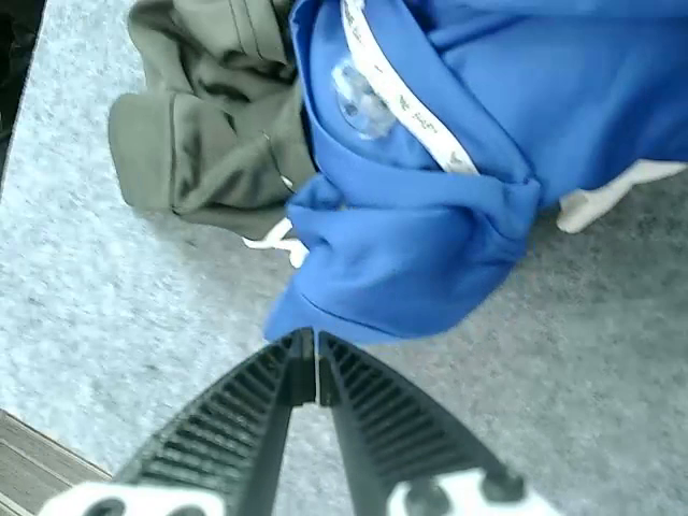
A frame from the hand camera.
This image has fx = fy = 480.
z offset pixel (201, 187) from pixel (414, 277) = 59 millimeters.
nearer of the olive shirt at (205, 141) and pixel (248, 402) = Pixel (248, 402).
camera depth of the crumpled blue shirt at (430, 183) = 161 millimeters.
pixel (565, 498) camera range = 223 millimeters.
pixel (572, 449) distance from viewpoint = 222 millimeters.
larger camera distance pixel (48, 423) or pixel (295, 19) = Pixel (48, 423).
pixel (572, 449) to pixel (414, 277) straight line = 128 millimeters.
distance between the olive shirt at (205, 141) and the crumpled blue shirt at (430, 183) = 123 millimeters.
